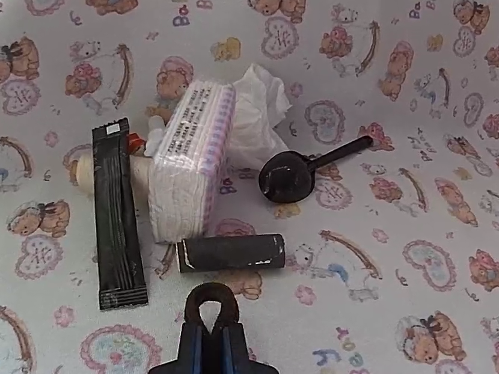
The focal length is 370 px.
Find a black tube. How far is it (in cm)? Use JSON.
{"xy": [232, 251], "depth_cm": 16.6}
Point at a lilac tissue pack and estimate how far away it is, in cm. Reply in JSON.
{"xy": [192, 164], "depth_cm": 14.2}
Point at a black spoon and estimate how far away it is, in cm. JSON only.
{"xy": [289, 183], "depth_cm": 20.5}
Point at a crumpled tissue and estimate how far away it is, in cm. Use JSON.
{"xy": [258, 113], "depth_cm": 20.6}
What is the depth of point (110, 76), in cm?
21.2
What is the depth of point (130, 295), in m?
0.159
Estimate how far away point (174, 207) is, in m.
0.158
